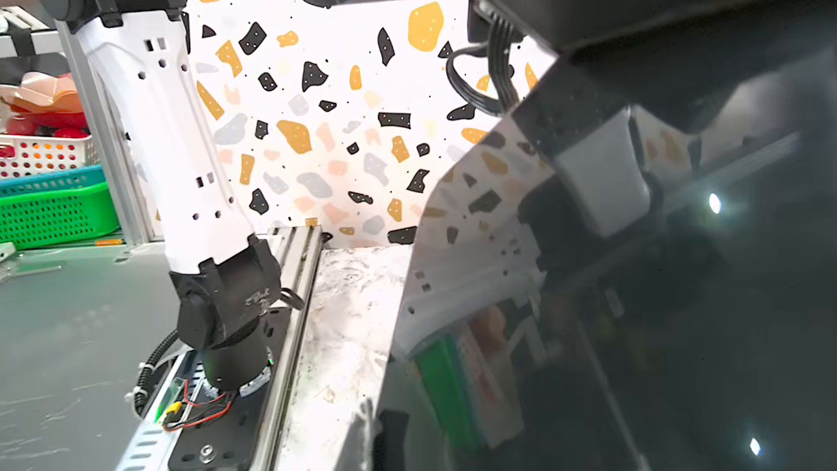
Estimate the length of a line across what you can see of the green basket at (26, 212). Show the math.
True size ≈ 8.6 cm
Opposite edges: (21, 195), (26, 248)
Apparent size = √((26 − 21)² + (248 − 195)²) = 53 px
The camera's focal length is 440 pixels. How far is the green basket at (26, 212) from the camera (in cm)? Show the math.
Depth = focal length × true size / apparent size = 440 × 8.6 / 53 = 71.4 cm
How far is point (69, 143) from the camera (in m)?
0.668
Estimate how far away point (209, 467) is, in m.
0.372
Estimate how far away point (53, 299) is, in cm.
59.4
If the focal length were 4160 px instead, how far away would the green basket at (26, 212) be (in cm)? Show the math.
Depth = focal length × true size / apparent size = 4160 × 8.6 / 53 = 675.0 cm
